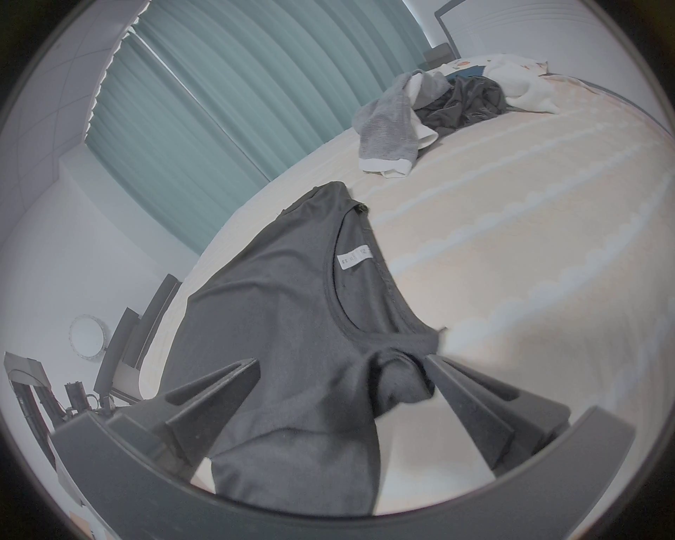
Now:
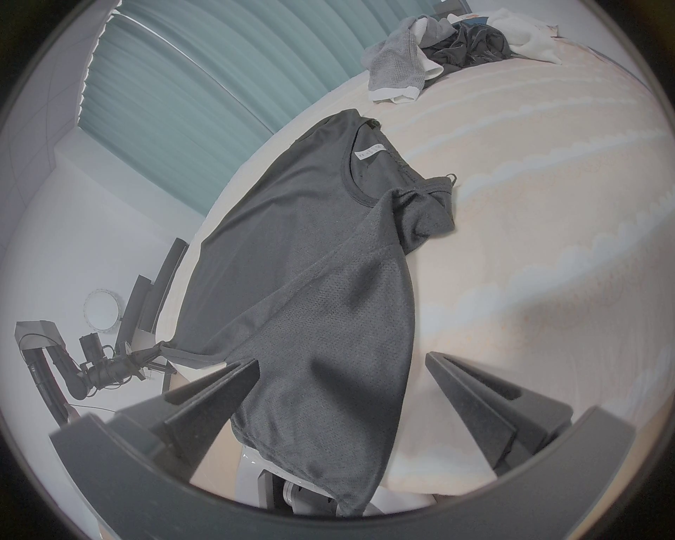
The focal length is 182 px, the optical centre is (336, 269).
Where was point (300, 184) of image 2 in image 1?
[283, 271]
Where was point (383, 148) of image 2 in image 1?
[369, 254]
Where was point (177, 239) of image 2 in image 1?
[169, 276]
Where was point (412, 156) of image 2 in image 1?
[400, 270]
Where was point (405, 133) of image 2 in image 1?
[394, 228]
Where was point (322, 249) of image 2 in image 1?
[300, 375]
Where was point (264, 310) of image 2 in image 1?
[244, 421]
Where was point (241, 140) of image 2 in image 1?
[238, 184]
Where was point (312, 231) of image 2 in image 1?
[290, 345]
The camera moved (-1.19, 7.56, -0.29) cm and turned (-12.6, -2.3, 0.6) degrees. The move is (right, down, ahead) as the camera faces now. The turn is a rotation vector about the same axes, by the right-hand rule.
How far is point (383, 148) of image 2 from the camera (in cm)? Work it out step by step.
Match in image 1: (369, 254)
Lens distortion: too large to triangulate
Estimated depth ~ 17.8 cm
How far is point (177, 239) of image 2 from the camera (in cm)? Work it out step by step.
Match in image 1: (169, 276)
Lens distortion: too large to triangulate
Estimated depth ~ 186.9 cm
